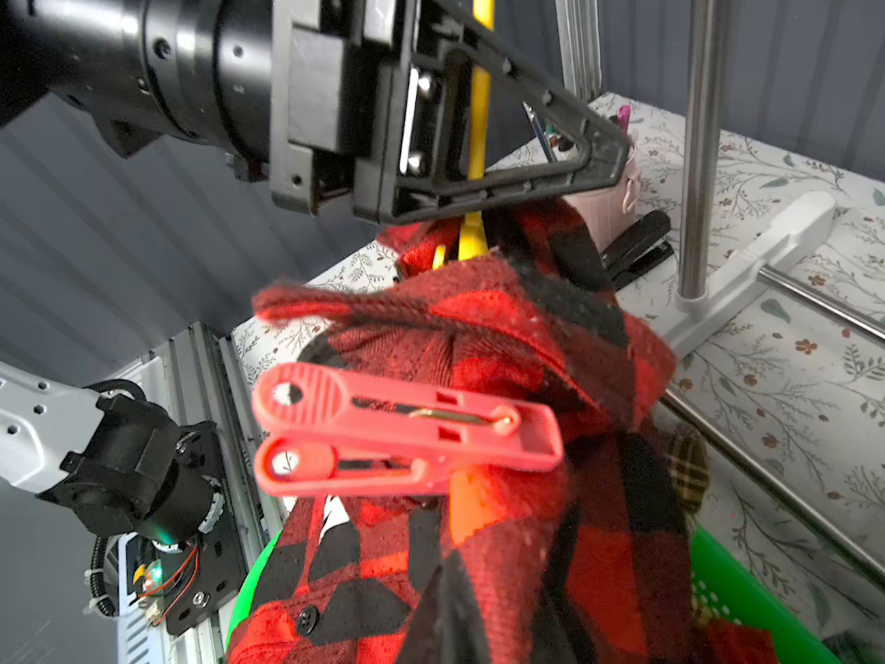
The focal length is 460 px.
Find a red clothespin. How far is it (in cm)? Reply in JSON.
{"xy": [345, 422], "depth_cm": 7.8}
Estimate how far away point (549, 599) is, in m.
0.077
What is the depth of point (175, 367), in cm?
63.1
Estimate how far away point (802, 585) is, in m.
0.303
